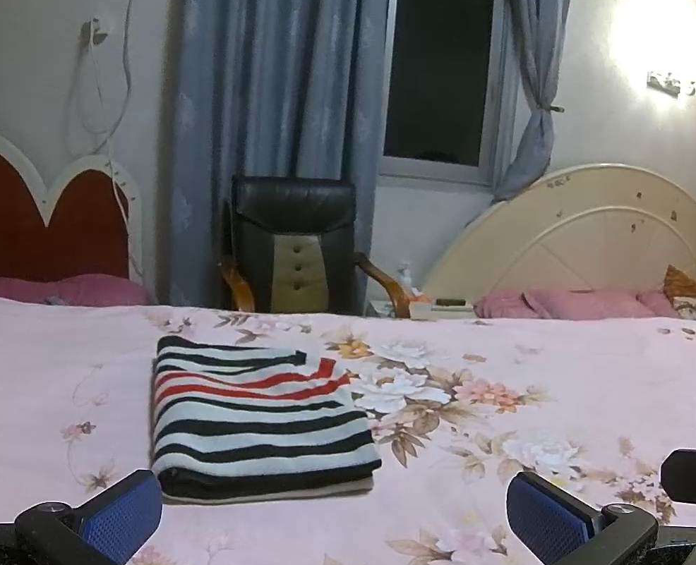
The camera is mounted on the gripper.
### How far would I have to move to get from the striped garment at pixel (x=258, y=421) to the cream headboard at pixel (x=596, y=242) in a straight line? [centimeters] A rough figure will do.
About 219 centimeters

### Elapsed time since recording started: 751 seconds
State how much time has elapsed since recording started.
751 seconds have elapsed since recording started.

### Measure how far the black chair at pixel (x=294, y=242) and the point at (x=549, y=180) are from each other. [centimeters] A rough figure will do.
About 116 centimeters

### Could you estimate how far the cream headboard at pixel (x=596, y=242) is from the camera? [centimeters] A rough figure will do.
About 228 centimeters

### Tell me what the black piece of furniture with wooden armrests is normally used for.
Sitting on.

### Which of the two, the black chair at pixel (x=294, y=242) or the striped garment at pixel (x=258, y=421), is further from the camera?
The black chair

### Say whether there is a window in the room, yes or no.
Yes, there is.

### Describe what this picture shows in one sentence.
A folded striped garment lies on a pink floral bedsheet between two gripper fingers, with a black chair, blue-grey curtains, a window and two headboards in the background.

